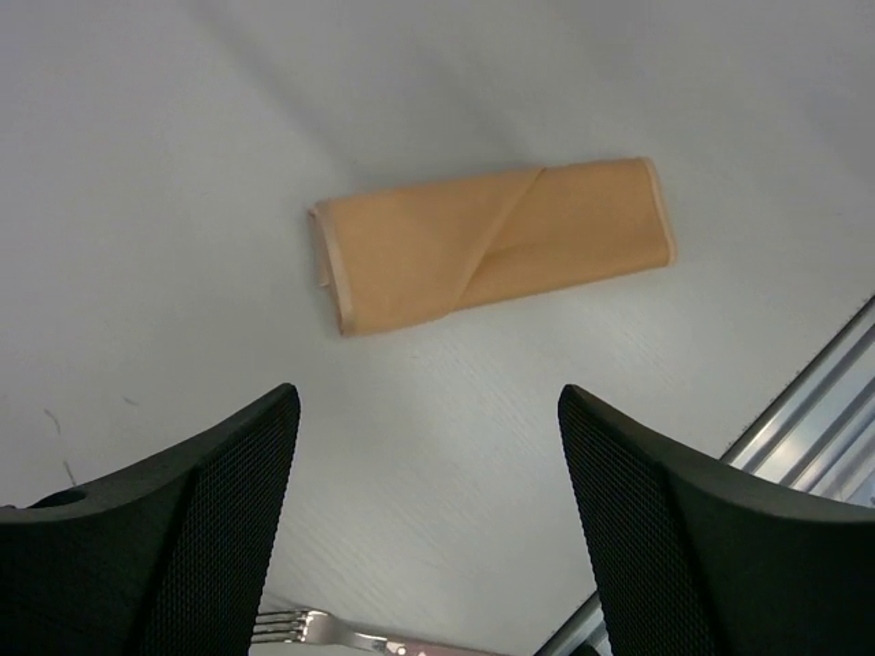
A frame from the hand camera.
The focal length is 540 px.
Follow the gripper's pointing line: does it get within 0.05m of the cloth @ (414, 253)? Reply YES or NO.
NO
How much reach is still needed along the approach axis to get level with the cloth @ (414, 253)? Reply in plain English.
Approximately 0.203m.
